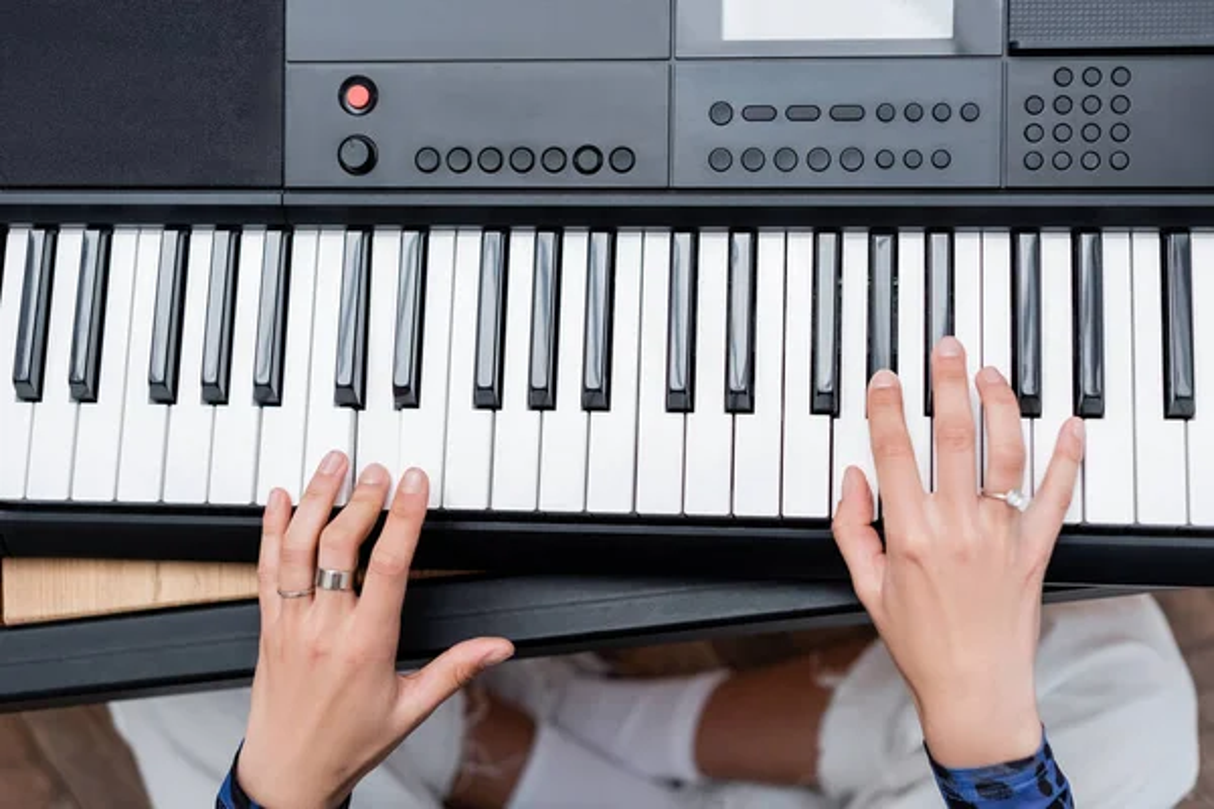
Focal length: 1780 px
the piano key at <1117, 399> camera range (centimetres) = 83.5
distance from the piano key at <1117, 399> to the white piano key at <1150, 397> (centimetres) = 1.5
the black piano key at <1178, 328> camera distance (centimetres) = 83.5
pixel <729, 462> to the black piano key at <1178, 328> dist (centimetres) = 22.0
the white piano key at <1150, 397> depth (centimetres) = 83.4
